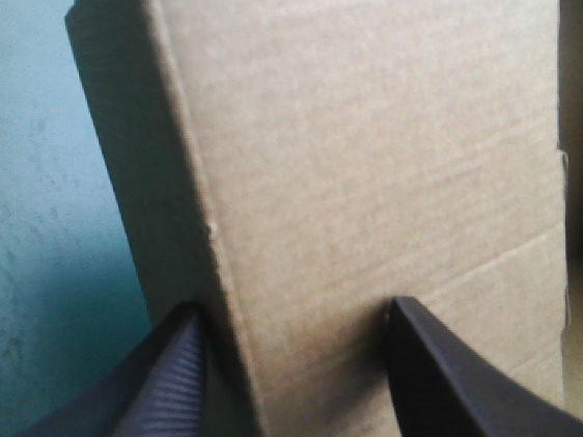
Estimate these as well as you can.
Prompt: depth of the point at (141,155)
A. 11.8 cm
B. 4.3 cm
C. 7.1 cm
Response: A

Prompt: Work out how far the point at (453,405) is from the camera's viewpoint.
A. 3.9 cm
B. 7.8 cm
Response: B

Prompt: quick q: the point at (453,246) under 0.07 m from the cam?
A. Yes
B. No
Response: B

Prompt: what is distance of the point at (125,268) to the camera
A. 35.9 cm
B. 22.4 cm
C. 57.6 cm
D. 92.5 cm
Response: A

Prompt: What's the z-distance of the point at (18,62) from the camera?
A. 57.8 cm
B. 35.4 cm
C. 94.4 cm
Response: B

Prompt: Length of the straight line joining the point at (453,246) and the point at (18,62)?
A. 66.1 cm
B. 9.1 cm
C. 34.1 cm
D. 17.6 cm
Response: C

